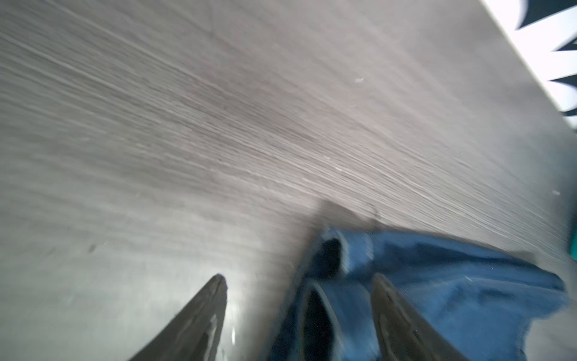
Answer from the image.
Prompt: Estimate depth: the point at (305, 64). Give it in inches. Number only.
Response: 6.1

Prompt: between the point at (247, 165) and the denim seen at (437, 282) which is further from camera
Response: denim seen at (437, 282)

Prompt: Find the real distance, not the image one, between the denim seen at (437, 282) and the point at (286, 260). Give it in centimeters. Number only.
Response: 16.5

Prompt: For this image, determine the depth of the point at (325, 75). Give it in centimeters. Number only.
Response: 16.2

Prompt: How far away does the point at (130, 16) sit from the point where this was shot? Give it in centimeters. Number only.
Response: 11.3

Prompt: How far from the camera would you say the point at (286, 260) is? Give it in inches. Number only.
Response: 6.4

